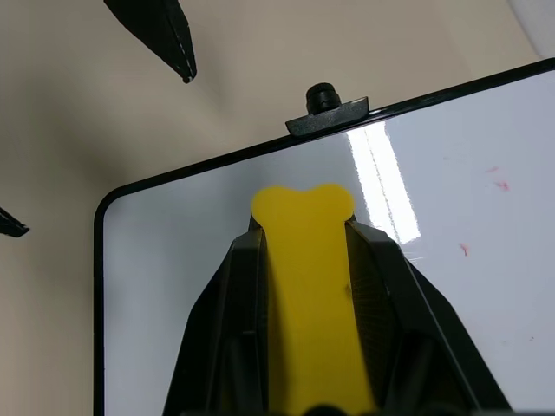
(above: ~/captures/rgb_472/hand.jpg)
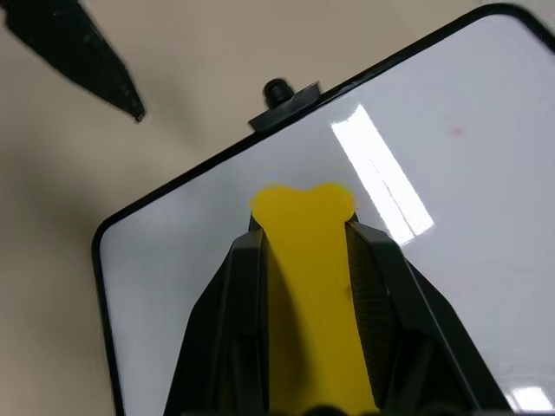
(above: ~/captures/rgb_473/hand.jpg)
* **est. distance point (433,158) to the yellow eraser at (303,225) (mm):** 58
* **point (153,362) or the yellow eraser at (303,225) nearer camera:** yellow eraser at (303,225)
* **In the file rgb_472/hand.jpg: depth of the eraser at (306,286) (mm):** 92
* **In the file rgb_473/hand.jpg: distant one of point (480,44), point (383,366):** point (480,44)
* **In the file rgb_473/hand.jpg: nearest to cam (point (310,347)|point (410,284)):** point (410,284)
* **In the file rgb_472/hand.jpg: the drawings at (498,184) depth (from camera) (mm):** 119
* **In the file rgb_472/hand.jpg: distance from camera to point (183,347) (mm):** 63
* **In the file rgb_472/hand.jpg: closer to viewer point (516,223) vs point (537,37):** point (516,223)
